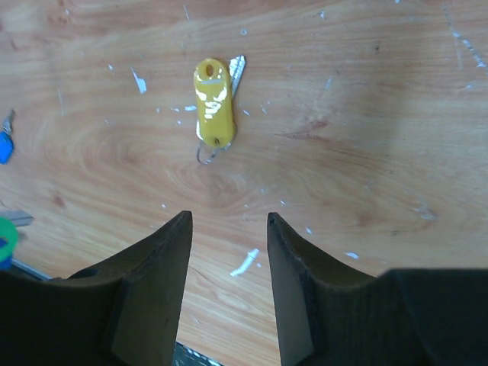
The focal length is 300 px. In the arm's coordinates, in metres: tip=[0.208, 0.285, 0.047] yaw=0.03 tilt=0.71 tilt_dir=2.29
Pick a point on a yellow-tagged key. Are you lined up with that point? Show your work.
Yellow-tagged key: at (210, 78)
Going straight down, the gripper lands at: (258, 197)
Gap right in the picture ≈ -0.027 m
Gap up in the picture ≈ 0.068 m
Picture right, in the arm's axes = (cos(yaw), sin(yaw)) = (cos(0.03), sin(0.03)) = (1.000, 0.030)
Picture up, in the arm's axes = (-sin(yaw), cos(yaw)) = (-0.030, 1.000)
Move = gap right × picture right + gap up × picture up = -0.027 × (1.000, 0.030) + 0.068 × (-0.030, 1.000) = (-0.029, 0.067) m
Goal = tip + move = (0.208, 0.285) + (-0.029, 0.067) = (0.179, 0.352) m
Length of the move = √((-0.029)² + 0.067²) = 0.073 m
Lined up (within 0.02 m)? 0.073 ≥ 0.02, so no
